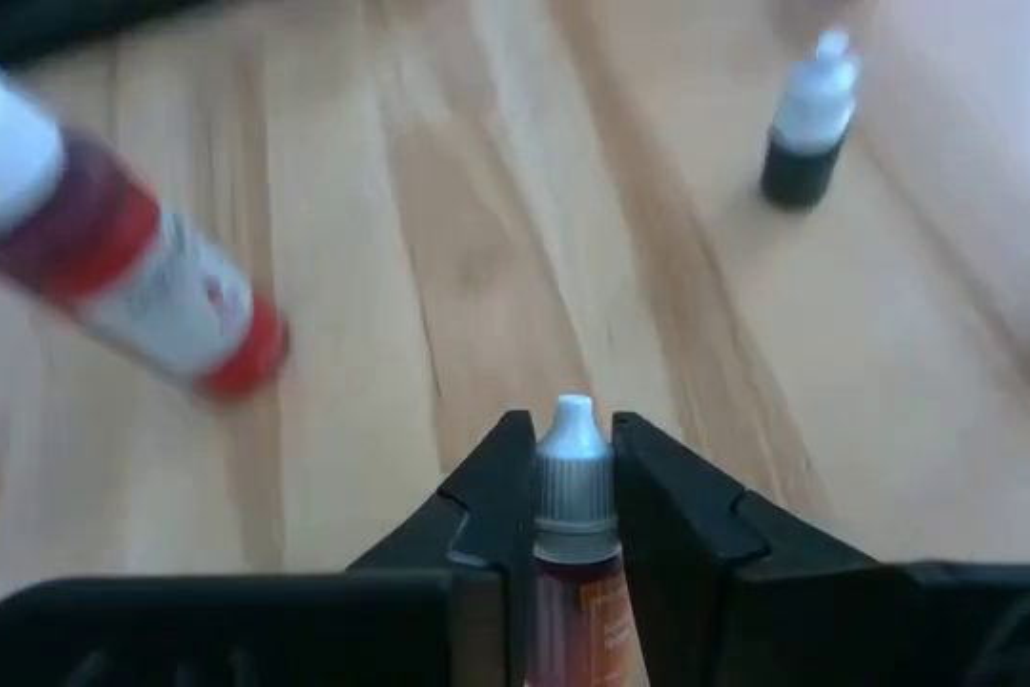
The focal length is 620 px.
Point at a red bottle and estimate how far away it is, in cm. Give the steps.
Position in the image: (46, 212)
Edge pixels: (38, 297), (128, 174)
Size in the image = sqrt((128 - 38)^2 + (297 - 174)^2) = 152 px
Physical size ≈ 3.1 cm
Depth = focal length * physical size / size in the image = 620 * 3.1 / 152 = 12.6 cm
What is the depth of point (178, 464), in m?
0.177
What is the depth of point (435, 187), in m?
0.206
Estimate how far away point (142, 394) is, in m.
0.190
